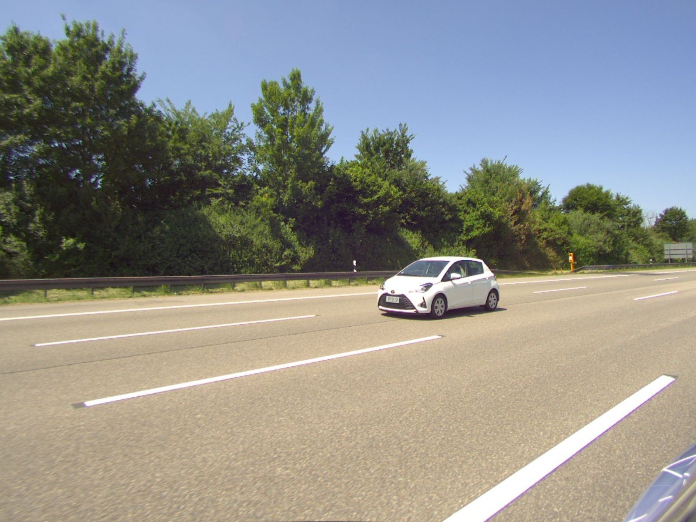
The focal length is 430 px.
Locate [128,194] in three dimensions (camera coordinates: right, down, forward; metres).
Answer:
(-12.45, -3.65, 23.95)

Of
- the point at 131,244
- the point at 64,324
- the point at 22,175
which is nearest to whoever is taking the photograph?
the point at 64,324

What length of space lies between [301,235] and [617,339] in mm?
21985

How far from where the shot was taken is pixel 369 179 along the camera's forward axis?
32401mm

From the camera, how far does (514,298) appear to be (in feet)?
51.8

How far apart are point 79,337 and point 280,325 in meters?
3.73

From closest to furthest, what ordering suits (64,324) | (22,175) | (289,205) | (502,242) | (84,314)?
(64,324), (84,314), (22,175), (289,205), (502,242)

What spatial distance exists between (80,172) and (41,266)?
15.5 feet

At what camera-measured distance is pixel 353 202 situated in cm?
3228

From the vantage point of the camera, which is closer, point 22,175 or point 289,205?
point 22,175

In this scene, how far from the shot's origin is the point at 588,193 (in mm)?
63589

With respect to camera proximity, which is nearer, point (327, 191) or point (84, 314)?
point (84, 314)

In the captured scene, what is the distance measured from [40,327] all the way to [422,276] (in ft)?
28.3

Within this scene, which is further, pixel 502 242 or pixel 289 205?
pixel 502 242

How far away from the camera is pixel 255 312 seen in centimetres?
1114

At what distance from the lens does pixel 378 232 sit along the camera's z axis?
3538 cm

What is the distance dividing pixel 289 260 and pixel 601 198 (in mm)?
54649

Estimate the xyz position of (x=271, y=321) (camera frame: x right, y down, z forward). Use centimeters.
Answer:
(-172, 131, 963)

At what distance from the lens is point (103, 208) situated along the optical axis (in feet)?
67.1

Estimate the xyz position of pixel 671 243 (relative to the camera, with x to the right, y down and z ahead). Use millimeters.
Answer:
(52819, -2828, 73027)

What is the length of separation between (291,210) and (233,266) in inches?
247

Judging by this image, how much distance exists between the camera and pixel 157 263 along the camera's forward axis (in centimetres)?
2119

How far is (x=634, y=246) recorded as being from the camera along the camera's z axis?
70686 mm
